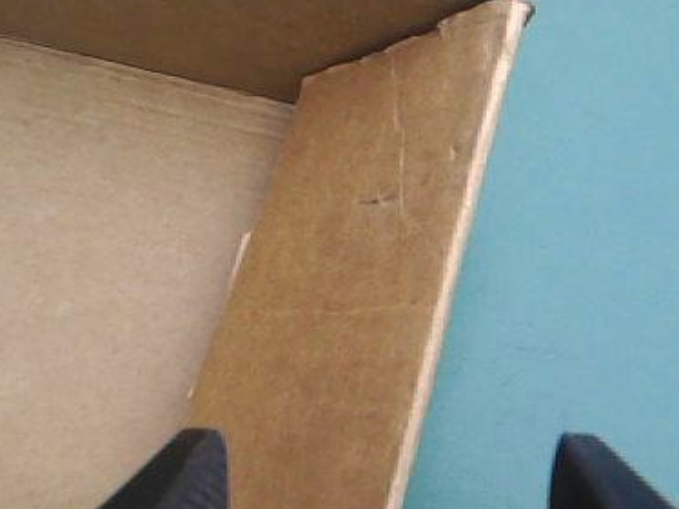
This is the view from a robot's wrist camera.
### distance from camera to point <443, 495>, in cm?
29.9 centimetres

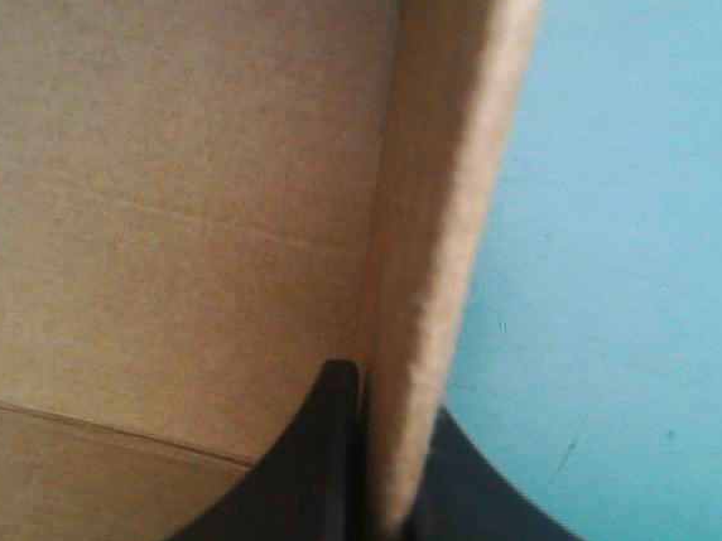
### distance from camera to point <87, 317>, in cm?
18.1 centimetres

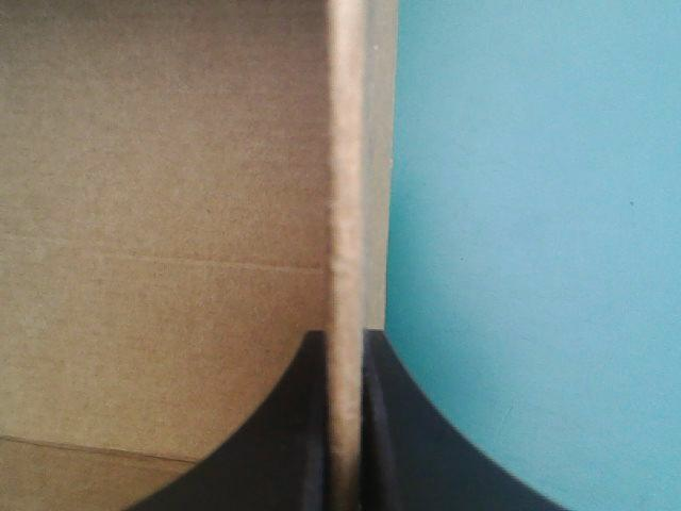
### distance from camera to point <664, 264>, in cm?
26.9 centimetres

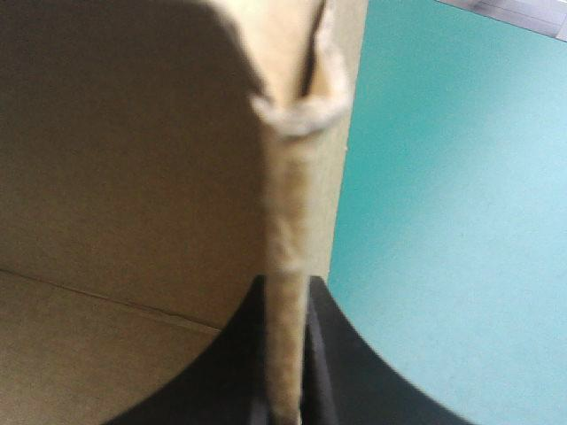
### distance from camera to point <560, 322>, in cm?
22.8 centimetres

